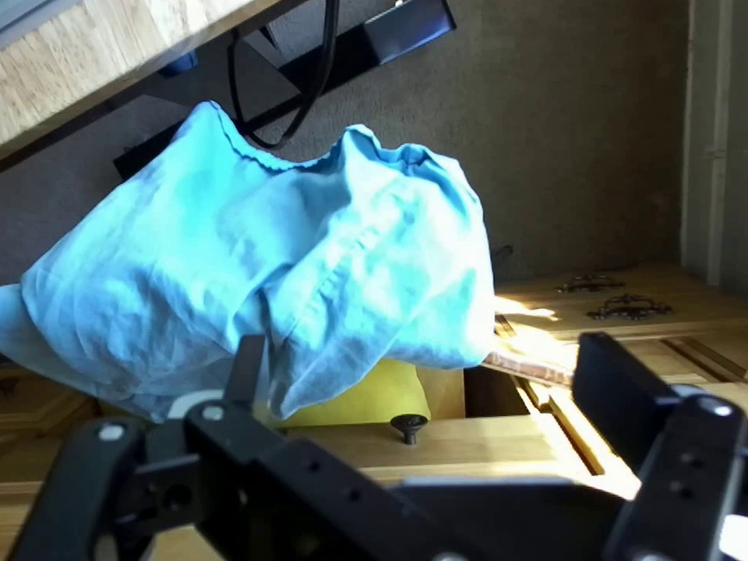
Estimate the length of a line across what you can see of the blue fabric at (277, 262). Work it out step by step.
Physical span ≈ 26.7 cm
Endpoints: (38, 259), (491, 265)
Span in pixels = √((491 - 38)² + (265 - 259)²) = 453 px
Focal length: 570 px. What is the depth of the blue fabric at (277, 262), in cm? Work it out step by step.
Distance = focal length × physical span / span in pixels = 570 × 26.7 / 453 = 33.6 cm
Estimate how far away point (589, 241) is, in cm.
113.4
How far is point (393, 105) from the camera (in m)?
1.145
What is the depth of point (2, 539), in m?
0.437
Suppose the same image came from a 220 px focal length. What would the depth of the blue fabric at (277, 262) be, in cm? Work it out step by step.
Distance = focal length × physical span / span in pixels = 220 × 26.7 / 453 = 13.0 cm
